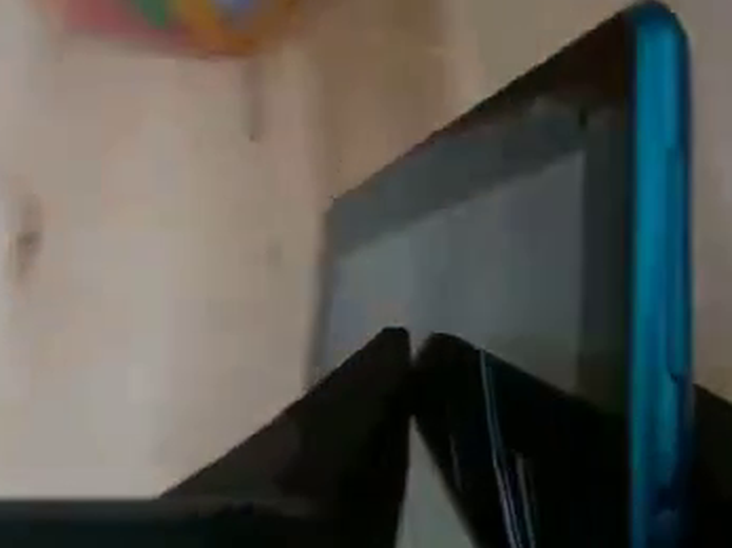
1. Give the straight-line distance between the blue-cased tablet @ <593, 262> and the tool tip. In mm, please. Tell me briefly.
The distance separating the blue-cased tablet @ <593, 262> from the fingertips is 45 millimetres.
